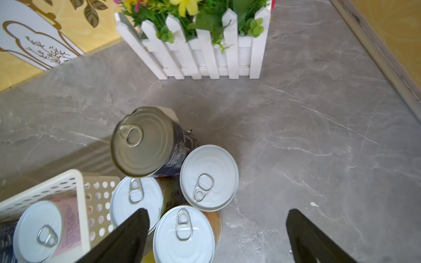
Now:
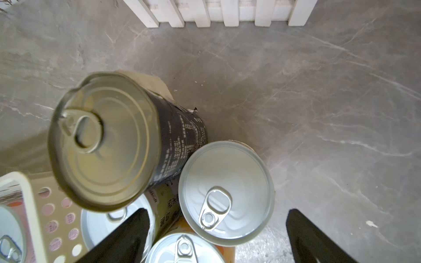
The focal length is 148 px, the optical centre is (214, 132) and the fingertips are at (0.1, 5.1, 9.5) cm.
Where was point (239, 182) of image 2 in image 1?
[218, 170]
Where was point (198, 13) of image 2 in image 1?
[194, 72]
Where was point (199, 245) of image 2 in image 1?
[193, 214]
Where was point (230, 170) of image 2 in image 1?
[213, 162]
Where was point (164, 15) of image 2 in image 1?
[171, 72]
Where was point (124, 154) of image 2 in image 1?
[153, 147]
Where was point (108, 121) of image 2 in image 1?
[146, 130]
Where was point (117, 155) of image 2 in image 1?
[149, 148]
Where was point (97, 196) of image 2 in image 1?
[134, 170]
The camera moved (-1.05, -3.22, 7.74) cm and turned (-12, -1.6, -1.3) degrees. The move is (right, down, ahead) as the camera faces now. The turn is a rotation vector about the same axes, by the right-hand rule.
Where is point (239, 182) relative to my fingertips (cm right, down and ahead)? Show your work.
Same point in image 1: (218, 170)
Lens distortion: small
Without the rotation = (218, 170) rotated by (12, 1.6, 1.3) degrees = (221, 138)
Shift in y = 138 - 182 = -44 px
Pixels from centre = 138 - 132 = 6 px
Depth = (focal length * move down - pixels from centre * move ahead) / shift = (148 * (-3.22) - 6 * 7.74) / (-44) = (-476.56 - 46.44) / (-44) = -523 / (-44) = 11.9 cm
Right of the camera ≈ 1.9 cm
Down from the camera ≈ 3.7 cm
Offset = (right, down, depth) - fingertips = (1.9, 3.7, 11.9) - (0.1, 5.1, 9.5) = (1.8, -1.4, 2.4) cm
Between the fingers? no
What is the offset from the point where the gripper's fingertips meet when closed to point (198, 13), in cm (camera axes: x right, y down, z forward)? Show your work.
Same point in image 1: (194, 72)
Lens distortion: small, but non-square pixels can throw off triangulation
Depth ≈ 17.2 cm
Right of the camera ≈ -1.9 cm
Down from the camera ≈ -12.9 cm
Offset = (right, down, depth) - fingertips = (-1.9, -12.9, 17.2) - (0.1, 5.1, 9.5) = (-2.0, -18.0, 7.7) cm
Between the fingers? no
